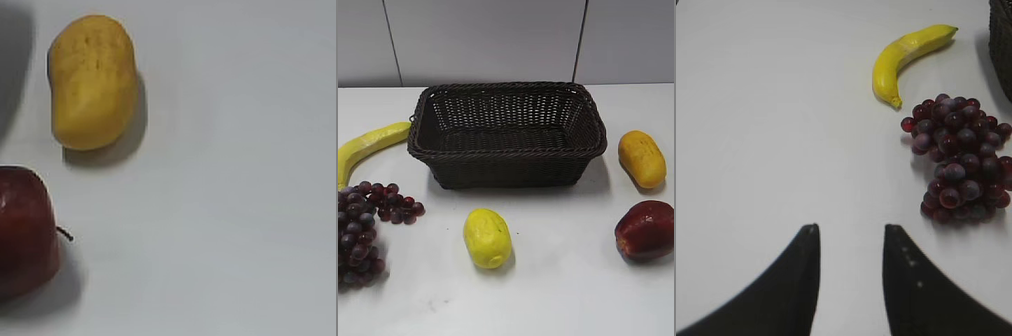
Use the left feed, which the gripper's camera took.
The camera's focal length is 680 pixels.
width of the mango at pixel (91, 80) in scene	2.4 inches
